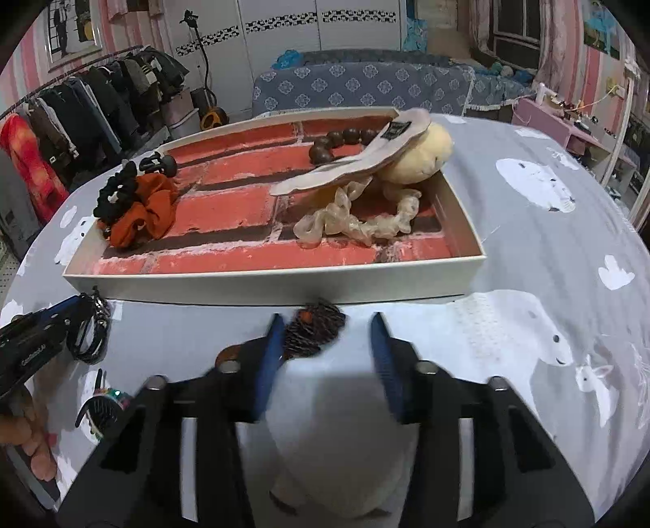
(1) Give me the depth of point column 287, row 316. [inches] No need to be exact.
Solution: 5in
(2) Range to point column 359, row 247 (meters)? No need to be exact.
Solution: 0.16m
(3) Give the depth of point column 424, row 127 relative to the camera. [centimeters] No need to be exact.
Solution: 13cm
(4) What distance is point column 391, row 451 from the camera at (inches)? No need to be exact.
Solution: 3in
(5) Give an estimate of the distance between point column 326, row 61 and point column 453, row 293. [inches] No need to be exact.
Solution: 112in
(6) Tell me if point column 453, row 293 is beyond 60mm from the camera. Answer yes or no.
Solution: yes
